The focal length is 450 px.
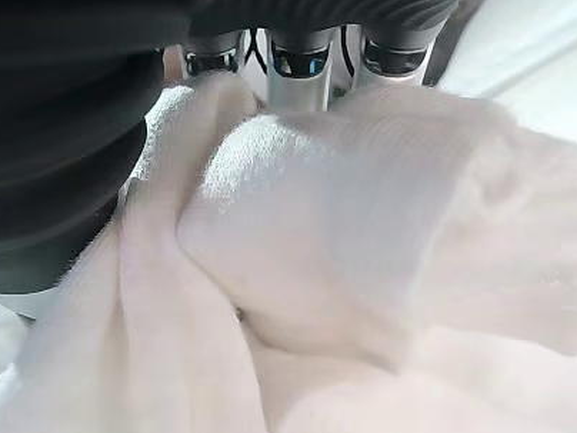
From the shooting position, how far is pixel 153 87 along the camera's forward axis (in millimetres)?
72

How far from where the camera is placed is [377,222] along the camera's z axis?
81 mm

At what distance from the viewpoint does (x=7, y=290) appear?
0.08 metres

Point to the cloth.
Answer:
(379, 242)

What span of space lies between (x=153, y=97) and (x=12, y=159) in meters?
0.02

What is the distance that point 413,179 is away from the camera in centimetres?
8.2

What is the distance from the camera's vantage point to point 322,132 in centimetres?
8.1

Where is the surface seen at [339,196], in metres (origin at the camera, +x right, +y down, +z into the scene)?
(0.009, -0.003, 0.081)

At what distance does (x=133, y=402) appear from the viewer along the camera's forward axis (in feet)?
0.24

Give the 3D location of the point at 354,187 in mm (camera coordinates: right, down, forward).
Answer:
(12, -5, 81)

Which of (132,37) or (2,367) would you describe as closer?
(132,37)

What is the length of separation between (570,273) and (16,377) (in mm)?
111

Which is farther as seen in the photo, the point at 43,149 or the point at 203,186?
the point at 203,186

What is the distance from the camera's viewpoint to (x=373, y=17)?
0.09 m

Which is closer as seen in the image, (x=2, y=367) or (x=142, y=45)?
(x=142, y=45)

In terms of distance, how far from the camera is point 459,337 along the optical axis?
9.5cm

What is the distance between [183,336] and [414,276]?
43 millimetres

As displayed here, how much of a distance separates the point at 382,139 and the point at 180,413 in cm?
5.9
